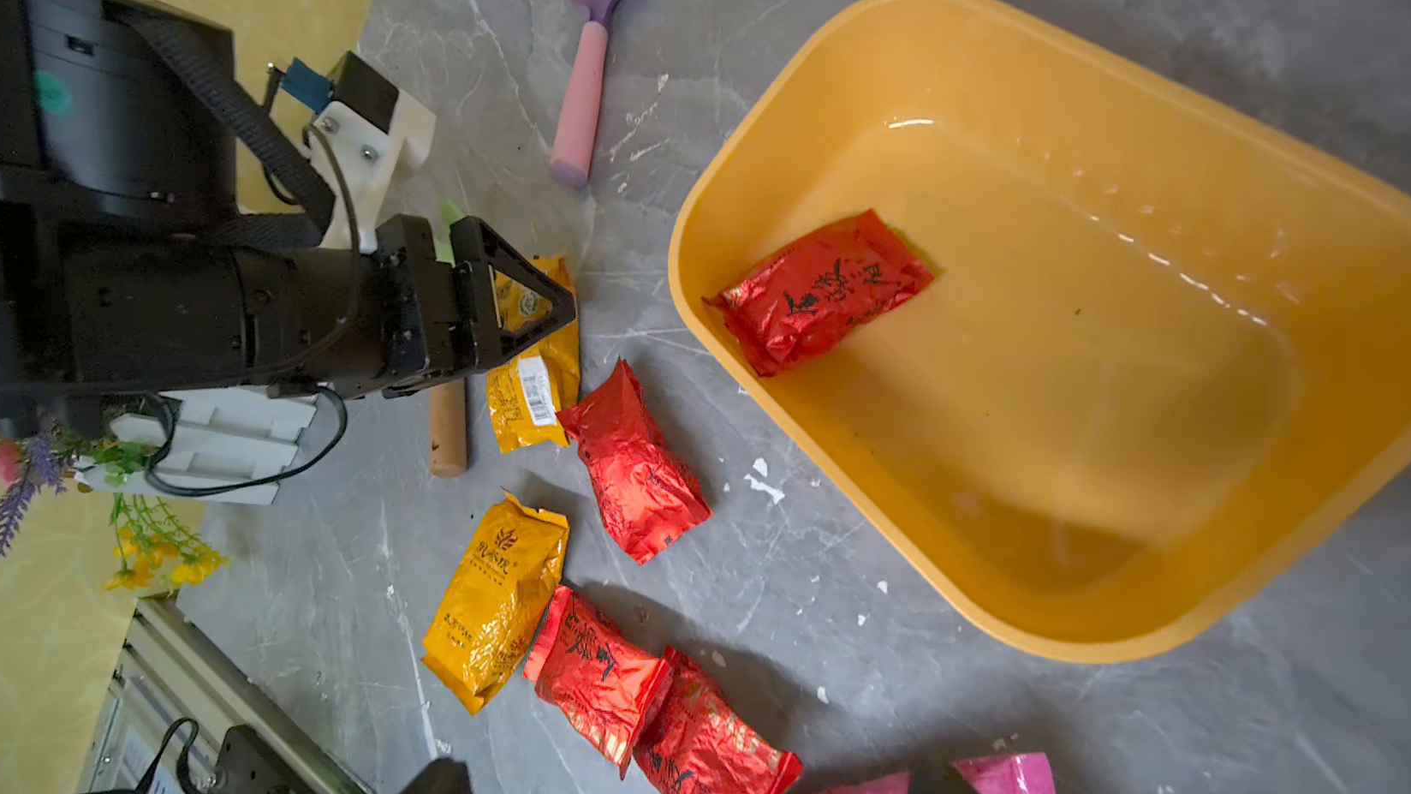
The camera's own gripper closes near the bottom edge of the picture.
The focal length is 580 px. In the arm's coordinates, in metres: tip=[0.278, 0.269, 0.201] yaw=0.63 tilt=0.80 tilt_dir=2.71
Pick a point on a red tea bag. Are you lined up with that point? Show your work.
Red tea bag: pixel (846, 271)
Spot straight below the gripper: (874, 669)
Error right in the image: about 0.004 m
Error up in the image: about 0.163 m
Image right, in the arm's axes = (cos(yaw), sin(yaw)) = (cos(0.63), sin(0.63)) = (0.808, 0.589)
Image up, in the arm's axes = (-sin(yaw), cos(yaw)) = (-0.589, 0.808)
Move = error right * image right + error up * image up = 0.004 * (0.808, 0.589) + 0.163 * (-0.589, 0.808) = (-0.093, 0.134) m
Goal = tip + move = (0.278, 0.269) + (-0.093, 0.134) = (0.185, 0.403) m
Length of the move = sqrt((-0.093)^2 + 0.134^2) = 0.163 m
Lined up (within 0.02 m)? 0.163 >= 0.02, so no
